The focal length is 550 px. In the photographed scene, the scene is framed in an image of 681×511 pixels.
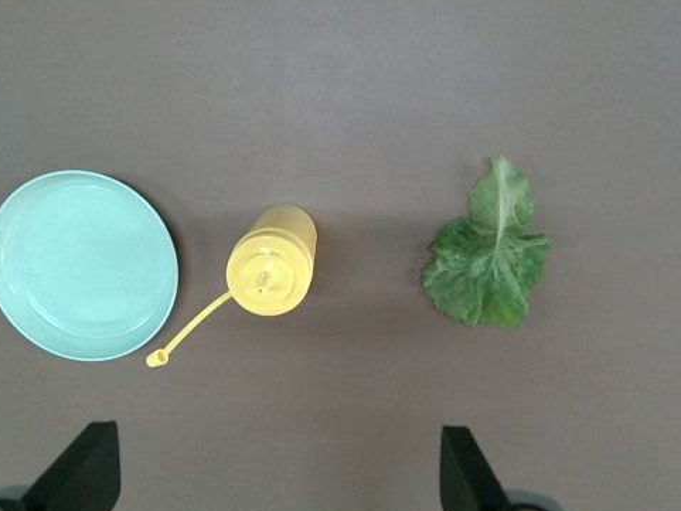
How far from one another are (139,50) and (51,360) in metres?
0.346

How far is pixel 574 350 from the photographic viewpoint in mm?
581

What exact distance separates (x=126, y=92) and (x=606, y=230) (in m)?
0.496

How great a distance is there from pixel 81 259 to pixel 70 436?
0.693 feet

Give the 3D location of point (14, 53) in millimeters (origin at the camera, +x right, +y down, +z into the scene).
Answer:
(-322, -200, 521)

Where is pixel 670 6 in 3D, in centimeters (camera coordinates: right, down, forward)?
(30.4, -23.0, 50.4)

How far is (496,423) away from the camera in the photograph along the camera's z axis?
1.970 ft

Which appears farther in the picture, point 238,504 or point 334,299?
point 238,504

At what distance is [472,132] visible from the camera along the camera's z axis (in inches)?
20.97

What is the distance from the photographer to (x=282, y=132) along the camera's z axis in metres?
0.534

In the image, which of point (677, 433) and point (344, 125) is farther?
point (677, 433)

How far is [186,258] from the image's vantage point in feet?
1.850

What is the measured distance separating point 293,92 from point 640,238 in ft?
1.225

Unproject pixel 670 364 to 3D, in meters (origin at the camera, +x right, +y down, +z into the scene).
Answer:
(0.344, 0.113, 0.582)

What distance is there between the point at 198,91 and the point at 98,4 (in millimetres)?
126

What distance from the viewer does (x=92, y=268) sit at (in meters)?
0.563

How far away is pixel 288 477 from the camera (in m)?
0.619

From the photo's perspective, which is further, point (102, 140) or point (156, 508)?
point (156, 508)

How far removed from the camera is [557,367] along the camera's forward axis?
585 mm

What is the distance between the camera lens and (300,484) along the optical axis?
621mm

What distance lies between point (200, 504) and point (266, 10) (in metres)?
0.540
